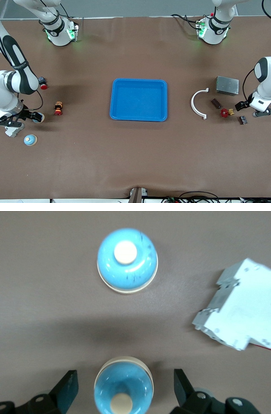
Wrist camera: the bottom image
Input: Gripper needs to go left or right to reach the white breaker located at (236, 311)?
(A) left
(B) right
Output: B
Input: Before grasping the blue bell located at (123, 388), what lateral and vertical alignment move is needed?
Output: left: 0.1 centimetres, down: 0.7 centimetres
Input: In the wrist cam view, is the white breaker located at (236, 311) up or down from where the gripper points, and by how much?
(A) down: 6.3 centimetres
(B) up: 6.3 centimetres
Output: B
